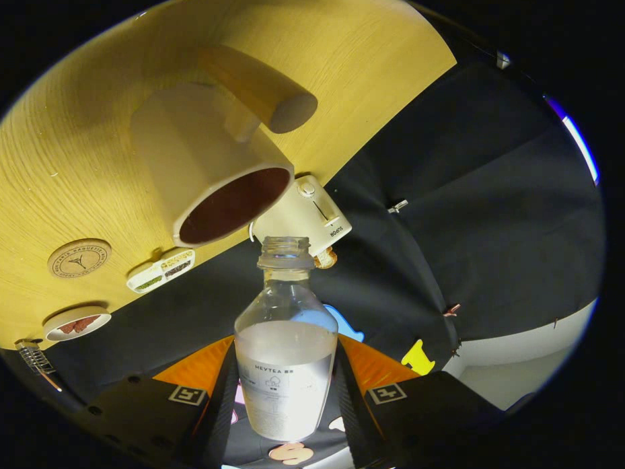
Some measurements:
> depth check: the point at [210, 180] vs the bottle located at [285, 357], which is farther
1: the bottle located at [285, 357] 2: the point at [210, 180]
1
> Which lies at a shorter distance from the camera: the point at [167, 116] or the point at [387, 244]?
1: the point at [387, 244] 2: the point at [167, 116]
2
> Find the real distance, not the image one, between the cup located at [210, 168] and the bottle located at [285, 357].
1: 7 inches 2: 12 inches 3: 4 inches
3
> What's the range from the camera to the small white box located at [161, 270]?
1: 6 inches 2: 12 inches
2
